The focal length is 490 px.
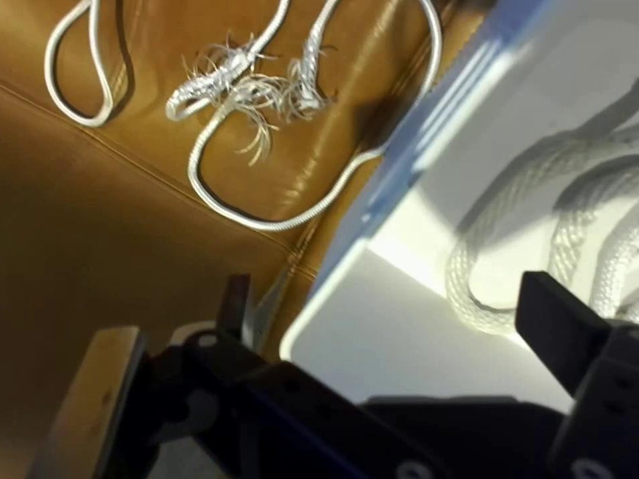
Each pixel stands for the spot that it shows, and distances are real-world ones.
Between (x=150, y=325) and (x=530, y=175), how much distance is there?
287 millimetres

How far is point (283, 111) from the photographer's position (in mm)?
378

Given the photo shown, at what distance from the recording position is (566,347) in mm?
135

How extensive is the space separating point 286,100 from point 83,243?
0.187m

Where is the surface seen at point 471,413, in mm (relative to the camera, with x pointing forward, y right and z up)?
(91, 28, -32)

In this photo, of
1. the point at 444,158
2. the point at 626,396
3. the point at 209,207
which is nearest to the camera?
the point at 626,396

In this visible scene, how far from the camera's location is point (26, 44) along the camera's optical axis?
0.397 metres

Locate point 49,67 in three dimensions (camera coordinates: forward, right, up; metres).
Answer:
(0.398, -0.225, 0.143)

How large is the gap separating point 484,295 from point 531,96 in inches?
6.36

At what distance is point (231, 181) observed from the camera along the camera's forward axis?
0.412 m

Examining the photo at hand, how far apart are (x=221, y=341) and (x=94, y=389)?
29mm

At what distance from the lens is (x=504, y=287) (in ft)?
1.319

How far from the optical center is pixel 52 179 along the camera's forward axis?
384 mm

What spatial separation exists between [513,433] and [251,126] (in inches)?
13.42

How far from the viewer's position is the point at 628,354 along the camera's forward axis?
10.7 cm

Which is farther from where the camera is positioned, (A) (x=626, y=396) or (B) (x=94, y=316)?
(B) (x=94, y=316)

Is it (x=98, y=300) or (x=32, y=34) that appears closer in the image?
(x=98, y=300)

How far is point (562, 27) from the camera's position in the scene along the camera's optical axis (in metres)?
0.313

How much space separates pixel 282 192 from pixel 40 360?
213mm

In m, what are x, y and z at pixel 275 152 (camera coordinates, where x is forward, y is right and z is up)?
(0.395, -0.036, 0.071)

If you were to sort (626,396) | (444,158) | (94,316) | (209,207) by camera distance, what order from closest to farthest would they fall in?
(626,396), (94,316), (444,158), (209,207)

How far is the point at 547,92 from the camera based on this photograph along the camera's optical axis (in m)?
0.331

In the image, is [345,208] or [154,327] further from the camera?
[345,208]
